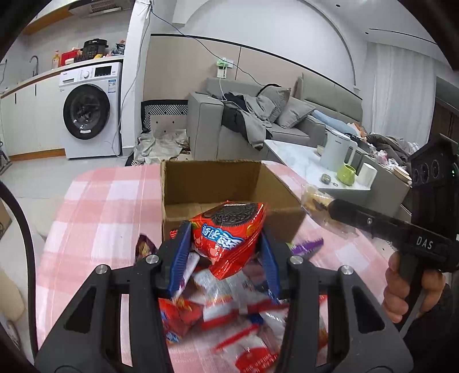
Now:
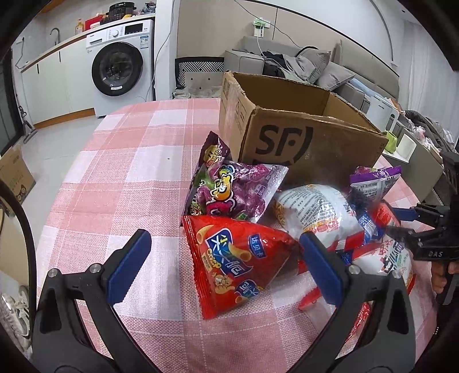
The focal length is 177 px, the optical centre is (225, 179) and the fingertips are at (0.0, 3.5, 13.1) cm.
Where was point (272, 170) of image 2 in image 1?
[188, 257]
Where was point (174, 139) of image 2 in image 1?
[126, 216]
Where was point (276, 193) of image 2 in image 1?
[192, 273]
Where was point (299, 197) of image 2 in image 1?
[206, 278]
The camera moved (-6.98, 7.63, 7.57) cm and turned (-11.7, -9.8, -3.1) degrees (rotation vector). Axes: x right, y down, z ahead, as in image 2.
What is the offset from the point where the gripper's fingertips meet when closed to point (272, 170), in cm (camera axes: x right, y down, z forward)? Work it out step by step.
Same point in image 1: (188, 257)
Lens distortion: too large to triangulate
Estimated depth: about 18.5 cm
Right of the camera = (x - centre x) * depth / focal length = (272 - 225) * 18.5 / 177 = 4.9 cm
Down from the camera = (y - centre y) * depth / focal length = (170 - 179) * 18.5 / 177 = -0.9 cm
From the fingertips = (right, down, depth) - fingertips = (4.9, -0.9, 18.5) - (0.0, 3.5, 13.1) = (4.9, -4.4, 5.4) cm
Would the fingertips close on that exact spot? no
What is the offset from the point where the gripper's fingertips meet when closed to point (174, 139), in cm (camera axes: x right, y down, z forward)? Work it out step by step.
Same point in image 1: (126, 216)
Lens distortion: too large to triangulate
Estimated depth: about 32.6 cm
Right of the camera: about -9.9 cm
Down from the camera: about -7.9 cm
From the fingertips = (right, down, depth) - fingertips = (-9.9, -7.9, 32.6) - (0.0, 3.5, 13.1) = (-9.9, -11.4, 19.5) cm
Would the fingertips close on that exact spot? no
